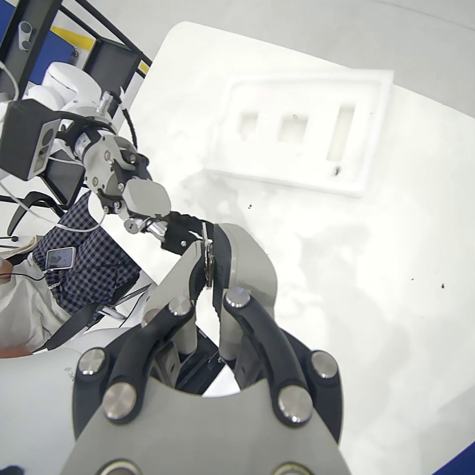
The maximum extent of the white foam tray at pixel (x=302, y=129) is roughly 12 inches.
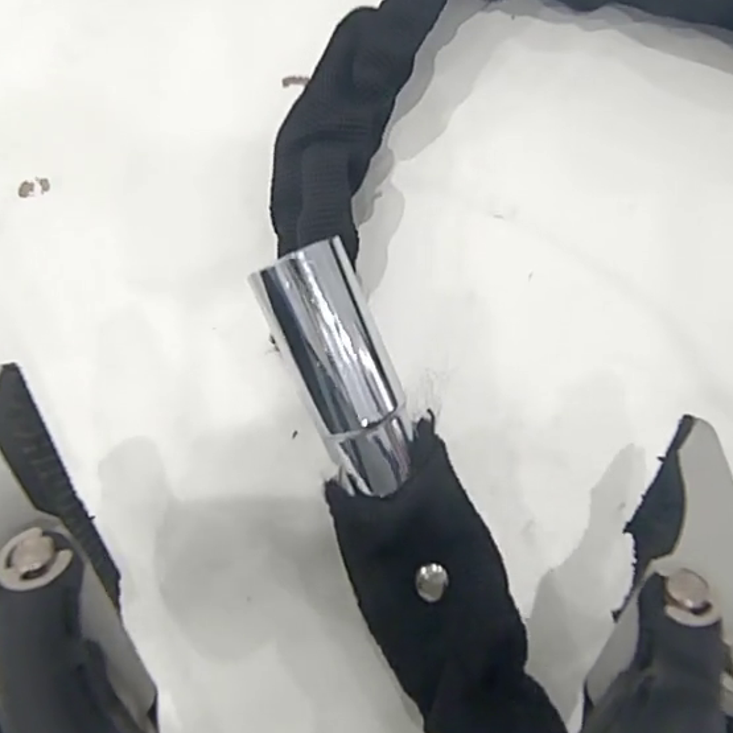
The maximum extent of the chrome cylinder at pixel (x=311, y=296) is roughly 2 inches.
